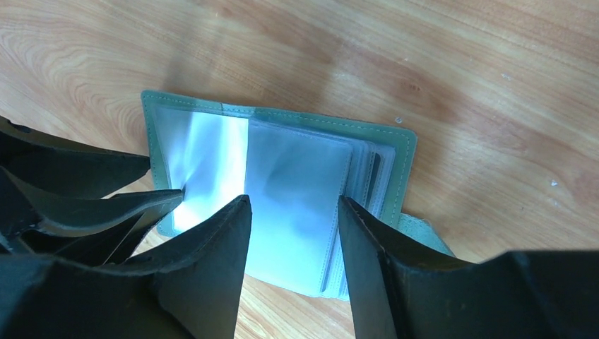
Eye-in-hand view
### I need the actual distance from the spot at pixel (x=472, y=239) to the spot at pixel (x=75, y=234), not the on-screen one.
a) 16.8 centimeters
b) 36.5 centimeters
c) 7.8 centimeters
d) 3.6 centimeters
a)

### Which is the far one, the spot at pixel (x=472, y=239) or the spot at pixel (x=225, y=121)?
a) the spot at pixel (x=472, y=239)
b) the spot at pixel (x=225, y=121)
b)

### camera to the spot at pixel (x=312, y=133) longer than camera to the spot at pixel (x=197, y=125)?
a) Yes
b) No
b)

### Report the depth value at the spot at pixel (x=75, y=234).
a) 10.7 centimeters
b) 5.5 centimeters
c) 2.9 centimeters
a)

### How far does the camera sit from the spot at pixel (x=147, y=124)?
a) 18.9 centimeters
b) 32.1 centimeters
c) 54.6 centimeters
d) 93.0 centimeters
a)

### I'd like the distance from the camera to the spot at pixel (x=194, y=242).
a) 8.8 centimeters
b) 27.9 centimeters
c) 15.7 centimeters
a)

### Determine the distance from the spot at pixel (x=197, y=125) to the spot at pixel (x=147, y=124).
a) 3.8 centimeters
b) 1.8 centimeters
a)

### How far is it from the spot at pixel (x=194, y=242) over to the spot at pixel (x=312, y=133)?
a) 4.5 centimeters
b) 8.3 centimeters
b)

